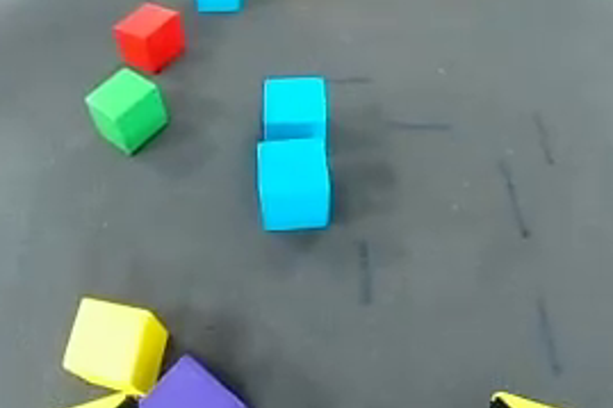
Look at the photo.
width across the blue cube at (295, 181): 1.2 in
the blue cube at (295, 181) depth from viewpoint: 8.0 in
